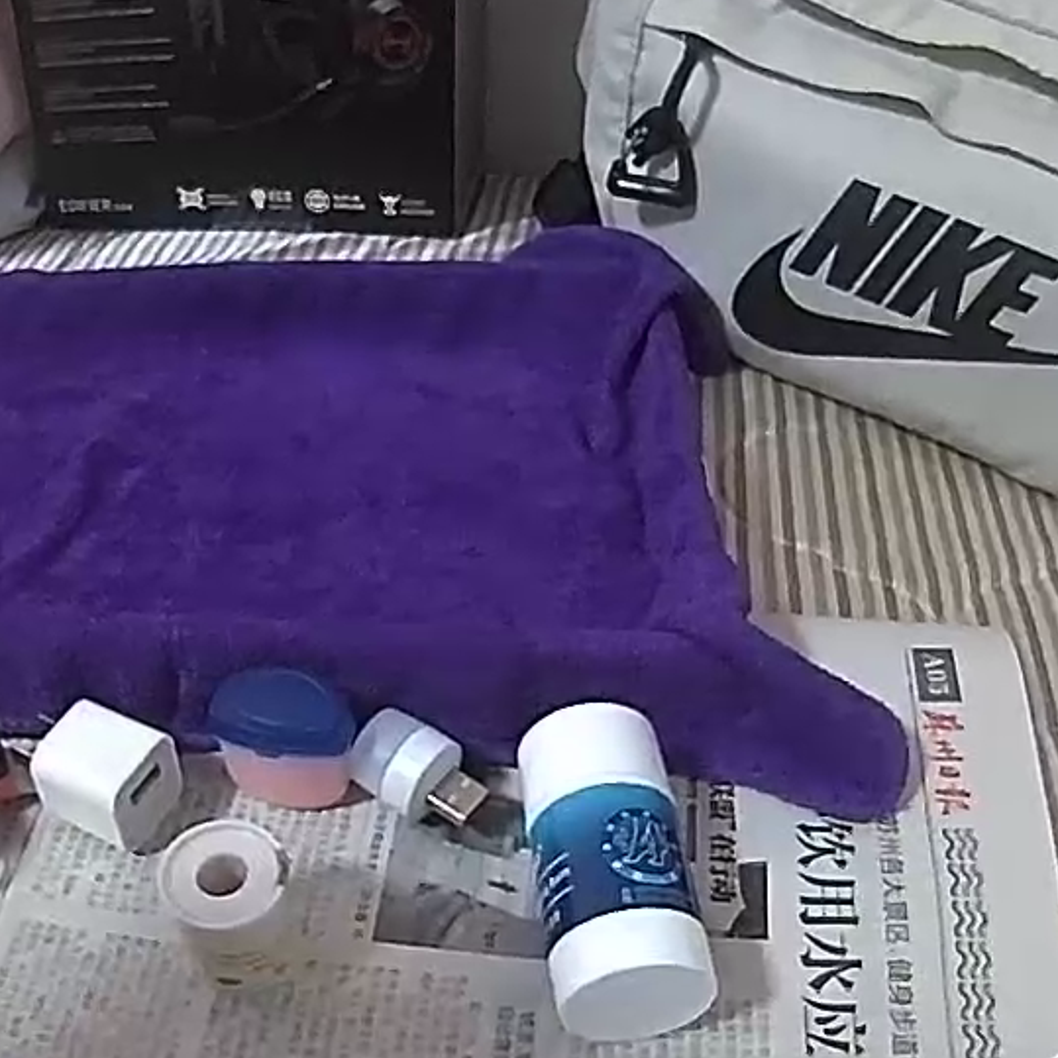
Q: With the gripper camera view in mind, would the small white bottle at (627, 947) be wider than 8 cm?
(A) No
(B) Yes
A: (A) No
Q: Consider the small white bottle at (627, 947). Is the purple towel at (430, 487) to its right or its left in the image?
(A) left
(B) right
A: (A) left
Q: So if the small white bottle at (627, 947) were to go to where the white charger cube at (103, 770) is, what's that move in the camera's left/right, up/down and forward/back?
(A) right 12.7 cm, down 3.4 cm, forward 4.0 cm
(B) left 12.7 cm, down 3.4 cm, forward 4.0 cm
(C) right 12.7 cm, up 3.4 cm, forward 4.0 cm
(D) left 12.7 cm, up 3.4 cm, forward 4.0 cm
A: (D) left 12.7 cm, up 3.4 cm, forward 4.0 cm
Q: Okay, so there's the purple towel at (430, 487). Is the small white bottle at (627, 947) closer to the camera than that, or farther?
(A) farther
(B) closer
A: (B) closer
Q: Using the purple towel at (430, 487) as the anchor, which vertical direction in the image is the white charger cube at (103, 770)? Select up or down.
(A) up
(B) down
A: (B) down
